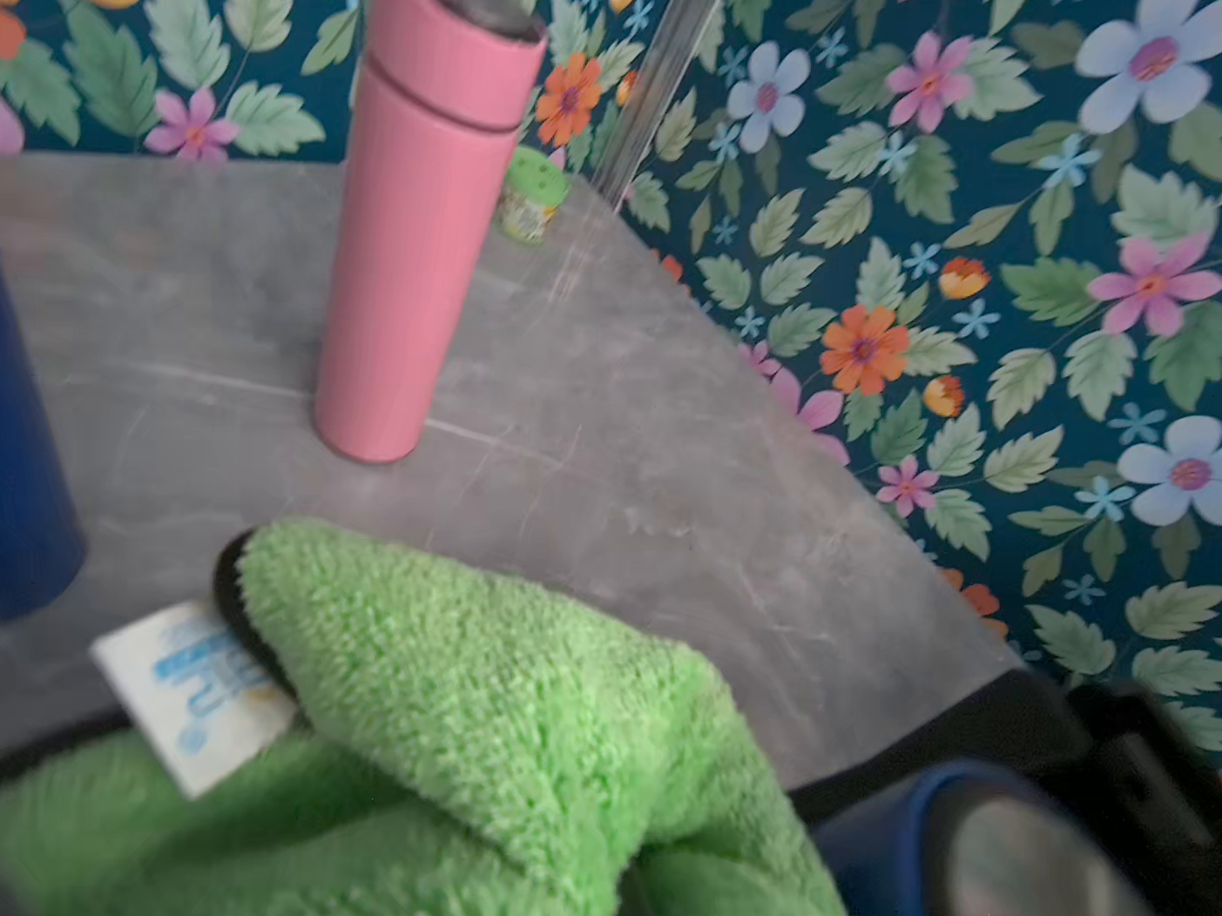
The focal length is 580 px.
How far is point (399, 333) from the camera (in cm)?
28.9
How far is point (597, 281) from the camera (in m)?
0.614
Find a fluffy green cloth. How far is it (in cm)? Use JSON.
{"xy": [523, 746], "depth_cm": 6.9}
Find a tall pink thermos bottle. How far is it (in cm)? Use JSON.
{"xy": [454, 53], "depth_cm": 20.2}
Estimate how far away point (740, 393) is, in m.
0.618
